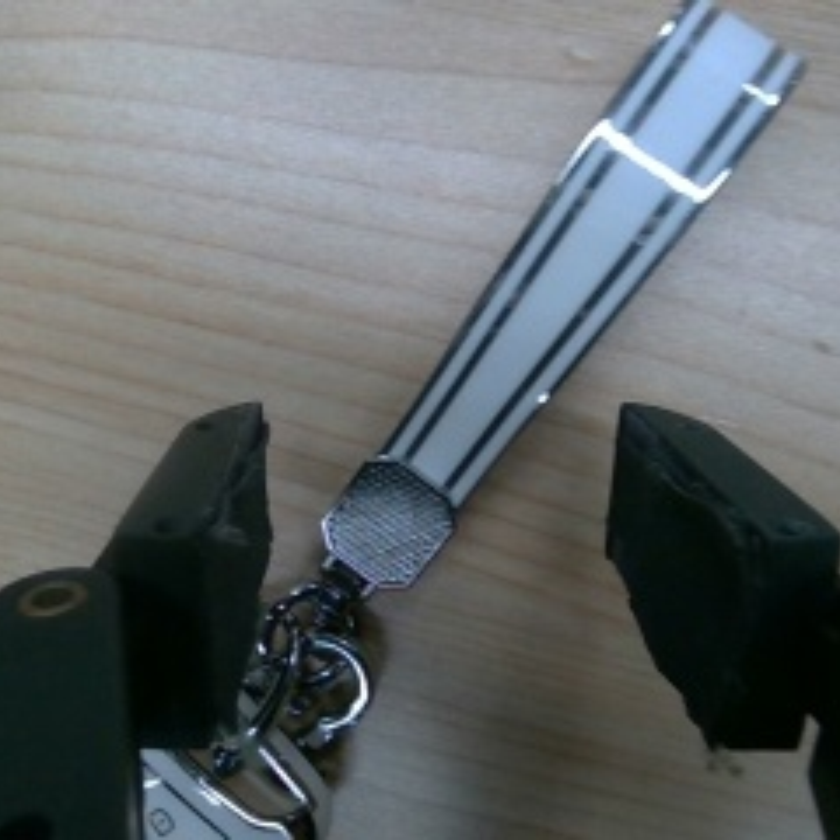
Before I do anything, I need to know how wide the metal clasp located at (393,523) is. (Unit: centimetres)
Measured across, the metal clasp located at (393,523) comes to 1.6 cm.

